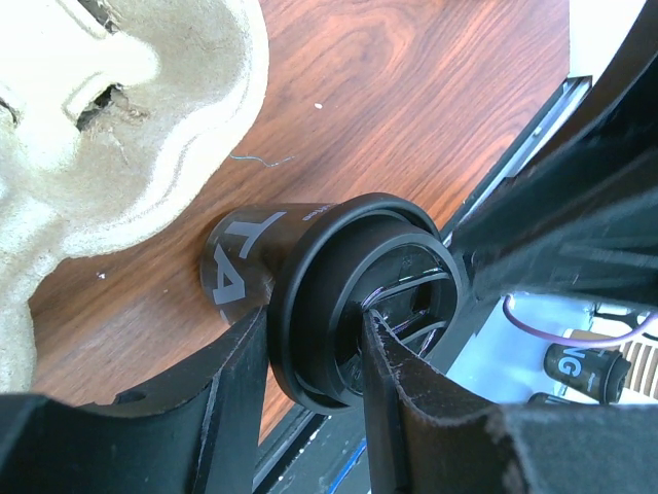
I need to know which is nearer the camera, the spot at (280, 372) or the spot at (609, 446). -> Looking at the spot at (280, 372) and the spot at (609, 446), the camera sits closer to the spot at (609, 446).
I need to know which is nearer the camera, the spot at (375, 180) or the spot at (589, 326). -> Looking at the spot at (375, 180) and the spot at (589, 326), the camera sits closer to the spot at (375, 180).
I need to know which is nearer the camera, the spot at (575, 378) or the spot at (474, 135). -> Looking at the spot at (575, 378) and the spot at (474, 135), the camera sits closer to the spot at (474, 135).
